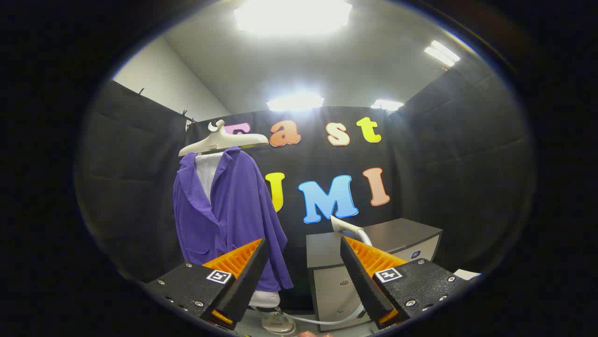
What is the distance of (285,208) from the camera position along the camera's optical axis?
930 millimetres

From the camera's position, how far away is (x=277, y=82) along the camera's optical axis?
2433 mm

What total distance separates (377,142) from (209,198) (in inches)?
44.74

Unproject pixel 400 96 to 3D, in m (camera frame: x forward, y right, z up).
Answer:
(2.508, 2.159, 2.004)

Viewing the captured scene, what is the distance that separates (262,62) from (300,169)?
2361mm

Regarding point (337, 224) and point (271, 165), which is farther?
point (271, 165)

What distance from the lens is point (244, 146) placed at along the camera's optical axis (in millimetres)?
466

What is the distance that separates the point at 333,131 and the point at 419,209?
3.094 feet

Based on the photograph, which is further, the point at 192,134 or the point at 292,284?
the point at 192,134

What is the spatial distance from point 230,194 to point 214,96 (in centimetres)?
343.9

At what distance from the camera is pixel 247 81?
231.5cm

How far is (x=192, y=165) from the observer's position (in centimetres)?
41.8

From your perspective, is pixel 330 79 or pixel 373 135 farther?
pixel 330 79

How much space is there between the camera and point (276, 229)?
0.45m

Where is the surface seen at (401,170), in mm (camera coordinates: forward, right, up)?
(965, 716, 37)

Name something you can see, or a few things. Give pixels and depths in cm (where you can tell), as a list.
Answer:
- grey cabinet (397, 236): 47.8 cm
- pale hanger (223, 140)
- purple jacket (231, 213): 38.5 cm

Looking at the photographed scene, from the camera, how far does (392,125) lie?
108.5cm

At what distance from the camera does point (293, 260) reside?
831mm
